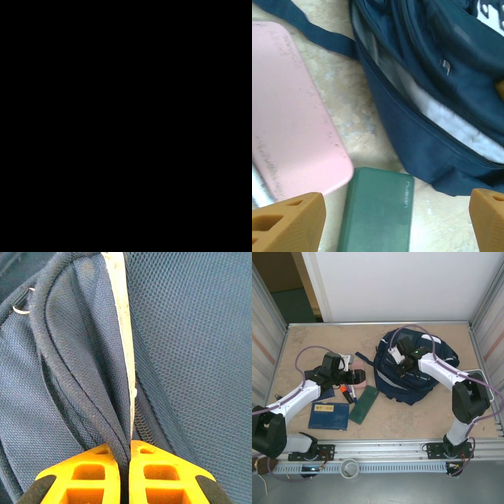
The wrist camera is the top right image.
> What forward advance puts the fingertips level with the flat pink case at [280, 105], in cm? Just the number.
8.9
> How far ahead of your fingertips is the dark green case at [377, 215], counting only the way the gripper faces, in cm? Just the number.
7.0
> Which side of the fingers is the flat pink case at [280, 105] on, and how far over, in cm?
9.6 to the left
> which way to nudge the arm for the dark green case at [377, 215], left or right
left
